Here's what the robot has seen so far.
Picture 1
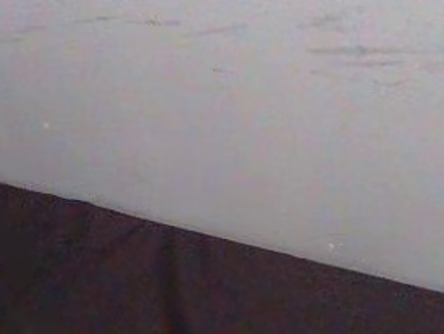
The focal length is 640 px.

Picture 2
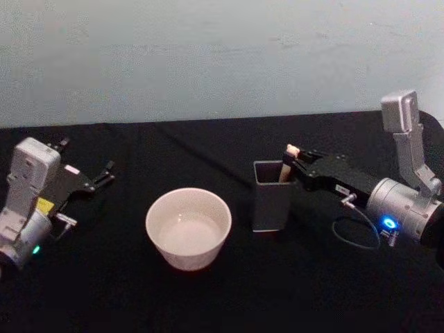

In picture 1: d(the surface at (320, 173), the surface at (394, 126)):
7 centimetres
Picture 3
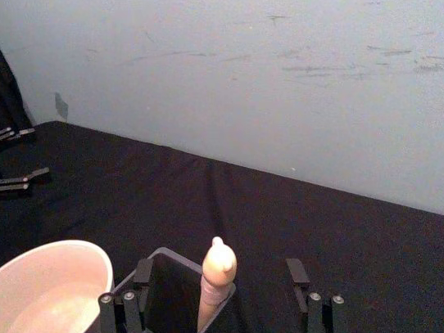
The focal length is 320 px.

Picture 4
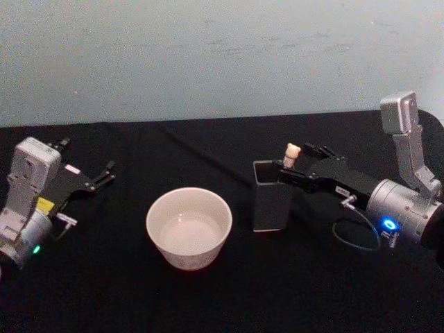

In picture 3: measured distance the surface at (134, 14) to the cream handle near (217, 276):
46 centimetres
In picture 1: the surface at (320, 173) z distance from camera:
45 centimetres
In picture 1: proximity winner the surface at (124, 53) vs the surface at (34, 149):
the surface at (124, 53)
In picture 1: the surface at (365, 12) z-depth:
39 centimetres
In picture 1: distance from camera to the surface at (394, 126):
41 centimetres
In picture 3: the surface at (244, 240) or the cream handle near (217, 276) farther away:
the surface at (244, 240)
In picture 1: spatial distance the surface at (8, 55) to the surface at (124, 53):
14 centimetres
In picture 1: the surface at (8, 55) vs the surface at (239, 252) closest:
the surface at (239, 252)
